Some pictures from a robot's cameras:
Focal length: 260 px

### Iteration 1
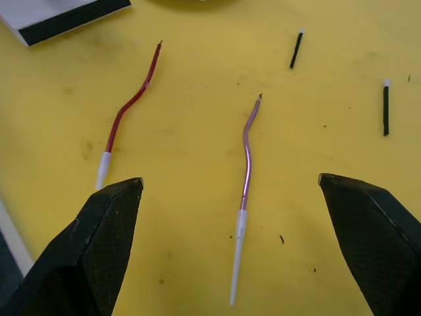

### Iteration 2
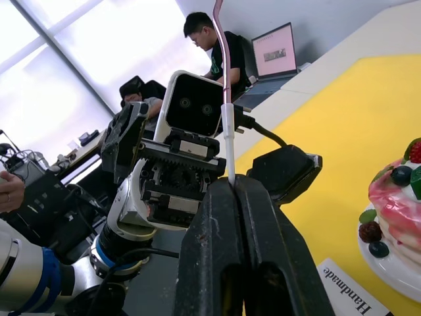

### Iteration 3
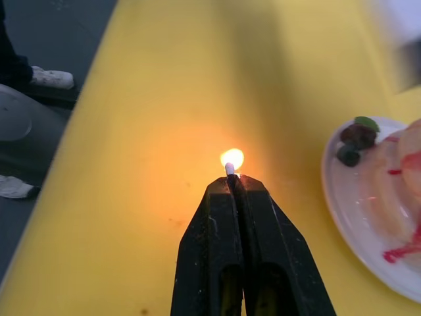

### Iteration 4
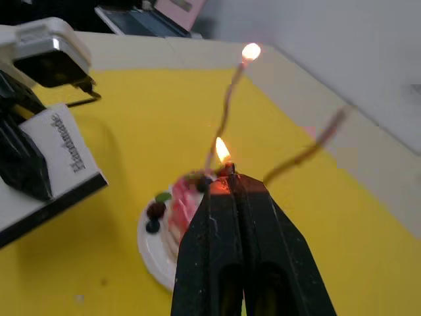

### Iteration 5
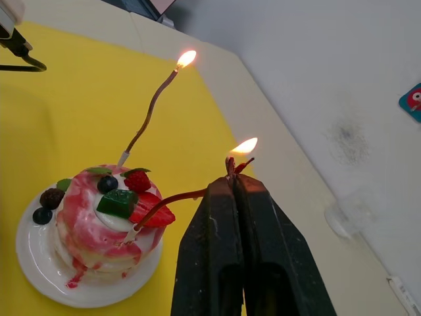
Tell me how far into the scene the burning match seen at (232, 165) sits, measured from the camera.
10.5 centimetres
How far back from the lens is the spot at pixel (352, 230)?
51.4 centimetres
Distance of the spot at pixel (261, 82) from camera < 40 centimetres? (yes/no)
no
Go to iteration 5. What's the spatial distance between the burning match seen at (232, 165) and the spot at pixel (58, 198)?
18.5 centimetres
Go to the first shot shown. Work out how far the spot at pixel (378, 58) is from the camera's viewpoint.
22.2 centimetres
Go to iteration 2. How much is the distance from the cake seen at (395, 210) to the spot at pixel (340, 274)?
8.1 centimetres
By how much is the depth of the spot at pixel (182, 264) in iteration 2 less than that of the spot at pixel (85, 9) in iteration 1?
12.3 centimetres
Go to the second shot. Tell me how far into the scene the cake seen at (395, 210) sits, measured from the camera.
17.6 centimetres
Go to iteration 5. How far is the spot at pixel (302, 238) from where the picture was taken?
6.7 centimetres
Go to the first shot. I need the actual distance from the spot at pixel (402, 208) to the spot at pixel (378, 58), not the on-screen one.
20.6 centimetres
